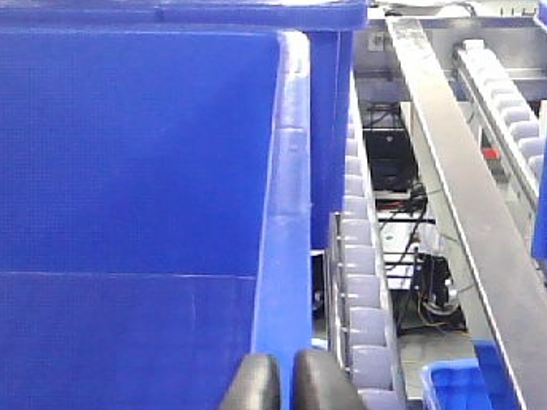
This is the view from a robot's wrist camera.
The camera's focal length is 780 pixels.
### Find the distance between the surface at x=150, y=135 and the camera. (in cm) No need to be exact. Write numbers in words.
Forty-five centimetres.

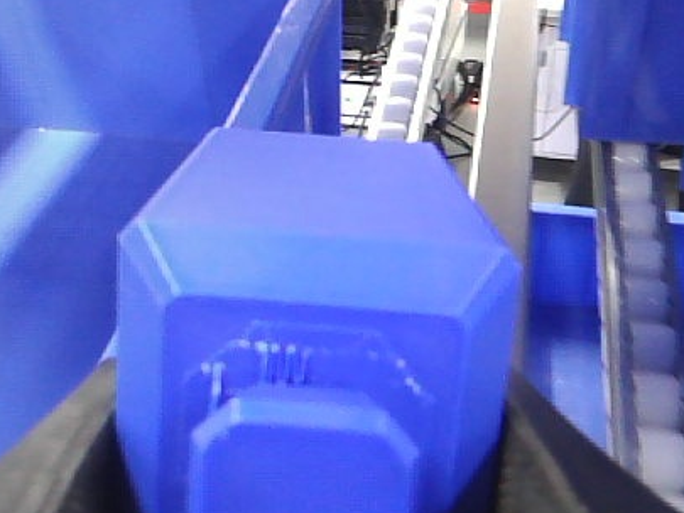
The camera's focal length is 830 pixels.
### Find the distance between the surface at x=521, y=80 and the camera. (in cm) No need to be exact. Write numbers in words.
Sixty-six centimetres.

